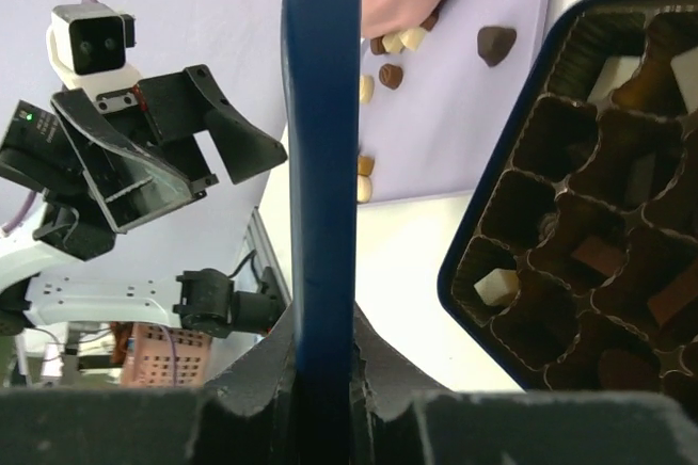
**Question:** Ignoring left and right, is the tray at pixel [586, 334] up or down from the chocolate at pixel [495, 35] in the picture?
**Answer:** down

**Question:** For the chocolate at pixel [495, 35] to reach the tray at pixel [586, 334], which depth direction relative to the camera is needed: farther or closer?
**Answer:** closer

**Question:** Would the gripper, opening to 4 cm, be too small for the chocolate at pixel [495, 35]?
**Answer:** no

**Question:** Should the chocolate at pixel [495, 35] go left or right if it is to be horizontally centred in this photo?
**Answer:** left

